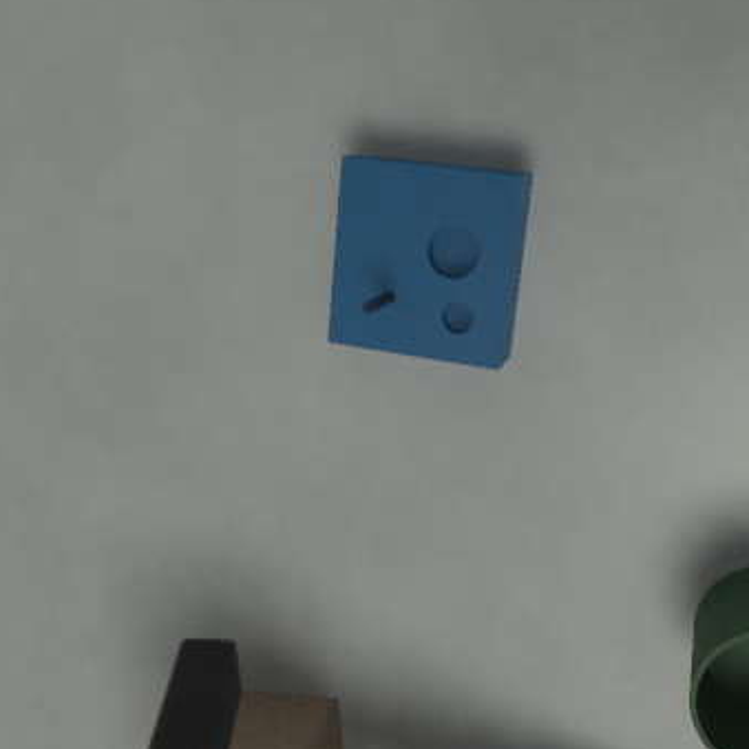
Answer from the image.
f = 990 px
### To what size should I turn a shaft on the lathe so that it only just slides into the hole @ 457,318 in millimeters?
12

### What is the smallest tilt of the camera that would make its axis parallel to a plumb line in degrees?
23

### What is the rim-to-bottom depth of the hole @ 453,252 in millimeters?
7

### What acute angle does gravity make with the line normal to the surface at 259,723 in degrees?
90

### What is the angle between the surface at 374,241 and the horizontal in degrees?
0

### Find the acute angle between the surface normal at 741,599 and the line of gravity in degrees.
90

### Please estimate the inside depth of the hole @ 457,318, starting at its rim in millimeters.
6

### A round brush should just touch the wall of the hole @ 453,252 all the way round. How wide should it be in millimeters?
20

